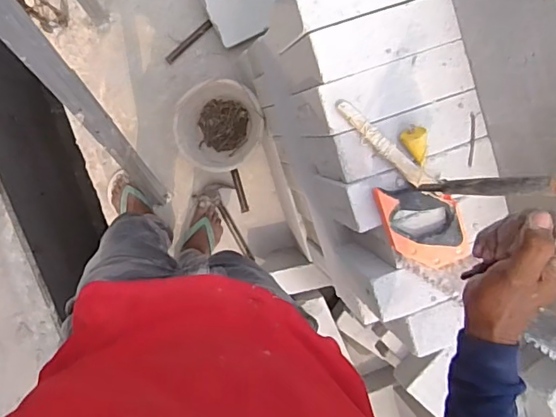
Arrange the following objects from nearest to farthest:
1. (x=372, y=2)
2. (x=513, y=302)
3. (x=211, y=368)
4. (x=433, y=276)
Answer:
(x=211, y=368) → (x=513, y=302) → (x=372, y=2) → (x=433, y=276)

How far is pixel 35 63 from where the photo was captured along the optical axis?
675 millimetres

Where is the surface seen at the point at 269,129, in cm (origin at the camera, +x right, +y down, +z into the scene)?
(-2.7, -21.1, 125.7)

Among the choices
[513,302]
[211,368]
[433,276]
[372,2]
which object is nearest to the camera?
[211,368]

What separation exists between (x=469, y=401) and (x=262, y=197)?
100.5 centimetres

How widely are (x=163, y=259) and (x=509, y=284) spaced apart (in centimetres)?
47.3

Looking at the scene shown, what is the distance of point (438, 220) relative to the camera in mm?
735

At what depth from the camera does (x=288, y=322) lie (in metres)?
0.519

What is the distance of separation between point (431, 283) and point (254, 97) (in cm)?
67.3

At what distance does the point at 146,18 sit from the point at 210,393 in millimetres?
1210

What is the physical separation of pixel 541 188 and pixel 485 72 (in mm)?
336

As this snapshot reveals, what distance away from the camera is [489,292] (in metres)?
0.454

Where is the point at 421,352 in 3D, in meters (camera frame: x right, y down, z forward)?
(0.220, 0.221, 0.786)

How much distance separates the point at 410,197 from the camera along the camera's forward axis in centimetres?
71.9

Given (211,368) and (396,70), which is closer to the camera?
(211,368)

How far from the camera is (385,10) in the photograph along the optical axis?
26.90 inches

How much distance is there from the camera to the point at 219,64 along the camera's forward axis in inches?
51.03

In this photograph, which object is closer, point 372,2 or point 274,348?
point 274,348

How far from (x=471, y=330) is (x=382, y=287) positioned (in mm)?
315

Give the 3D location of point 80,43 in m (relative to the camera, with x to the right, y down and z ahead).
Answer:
(-0.549, -0.458, 1.287)

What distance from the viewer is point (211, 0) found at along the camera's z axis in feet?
4.103

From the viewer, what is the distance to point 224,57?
129.7 centimetres
